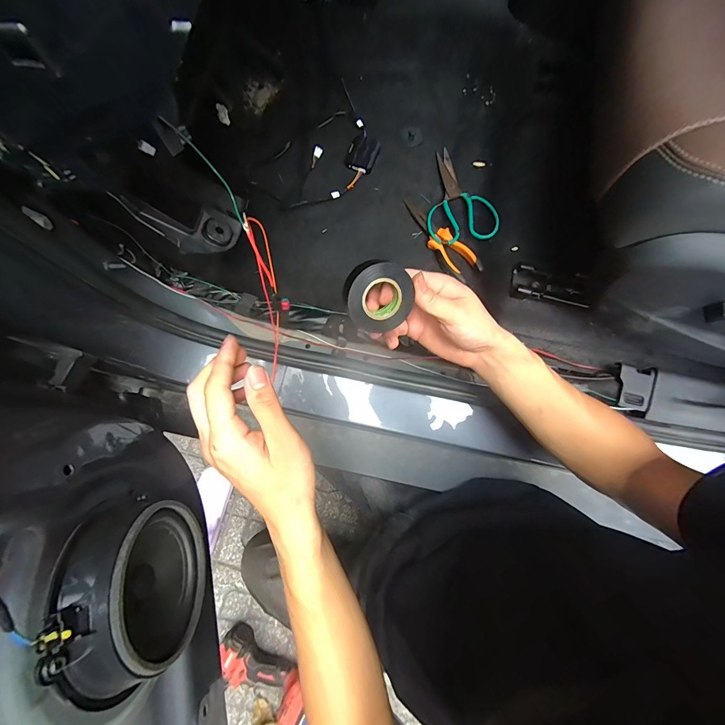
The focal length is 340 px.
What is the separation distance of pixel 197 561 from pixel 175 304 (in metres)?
0.325

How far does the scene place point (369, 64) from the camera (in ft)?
2.078

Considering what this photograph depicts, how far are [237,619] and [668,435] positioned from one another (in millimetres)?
918

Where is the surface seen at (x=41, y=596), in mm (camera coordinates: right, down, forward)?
(-211, 154, 221)

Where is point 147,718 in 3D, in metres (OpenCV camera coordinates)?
(-0.181, 0.300, 0.283)

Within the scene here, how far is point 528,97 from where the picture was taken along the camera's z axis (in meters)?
0.615

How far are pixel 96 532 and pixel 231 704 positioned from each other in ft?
2.472

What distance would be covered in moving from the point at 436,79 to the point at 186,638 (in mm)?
927

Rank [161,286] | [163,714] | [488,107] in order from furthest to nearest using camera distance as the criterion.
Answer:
[488,107] → [161,286] → [163,714]

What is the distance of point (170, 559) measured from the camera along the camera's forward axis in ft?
1.044

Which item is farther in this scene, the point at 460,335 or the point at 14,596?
the point at 460,335

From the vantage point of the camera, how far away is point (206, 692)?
0.358 metres

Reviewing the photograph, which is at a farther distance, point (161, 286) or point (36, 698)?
point (161, 286)

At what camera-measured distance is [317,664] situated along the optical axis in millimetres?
272

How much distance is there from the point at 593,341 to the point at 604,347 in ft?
0.064

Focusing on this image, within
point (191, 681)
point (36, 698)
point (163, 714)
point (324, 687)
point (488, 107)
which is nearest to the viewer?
point (36, 698)

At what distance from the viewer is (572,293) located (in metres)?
0.486

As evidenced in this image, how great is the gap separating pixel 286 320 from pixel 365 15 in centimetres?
56.7

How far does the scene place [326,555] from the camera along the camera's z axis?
0.275m

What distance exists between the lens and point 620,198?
13.32 inches

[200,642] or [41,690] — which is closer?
[41,690]

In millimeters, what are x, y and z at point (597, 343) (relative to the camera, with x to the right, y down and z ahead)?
(365, -29, 523)

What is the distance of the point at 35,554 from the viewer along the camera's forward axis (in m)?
0.230
